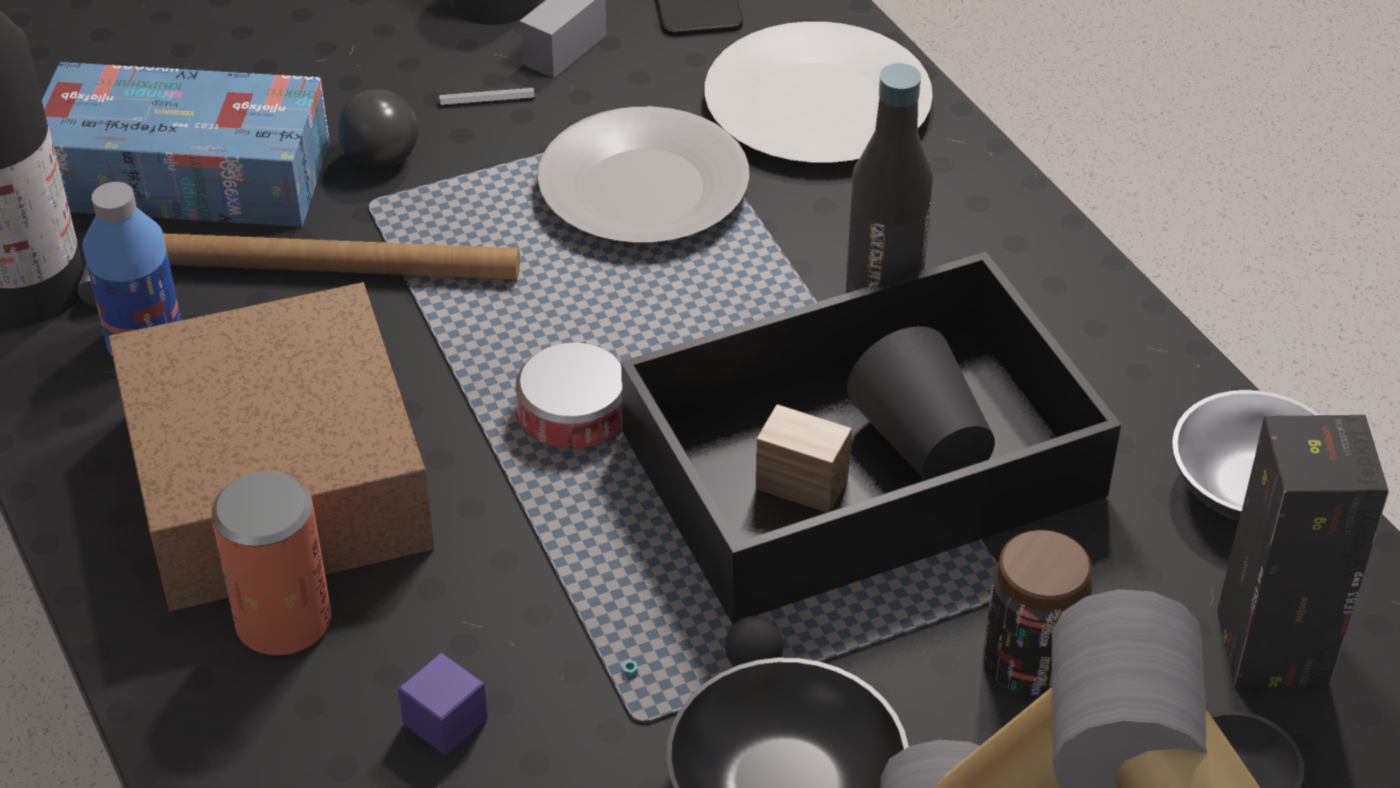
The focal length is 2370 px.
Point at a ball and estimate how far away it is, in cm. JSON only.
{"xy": [753, 641], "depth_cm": 158.4}
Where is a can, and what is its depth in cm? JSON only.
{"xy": [570, 396], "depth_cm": 175.0}
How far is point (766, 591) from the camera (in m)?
1.634
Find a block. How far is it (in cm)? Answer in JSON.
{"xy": [802, 458], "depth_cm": 168.3}
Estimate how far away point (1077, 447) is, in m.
1.671
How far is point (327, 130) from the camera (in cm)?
200.6
